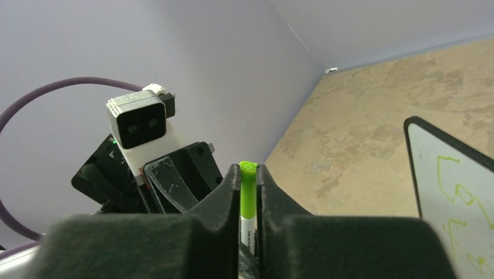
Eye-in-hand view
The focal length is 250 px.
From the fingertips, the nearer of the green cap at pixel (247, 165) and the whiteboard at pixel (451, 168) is the green cap.
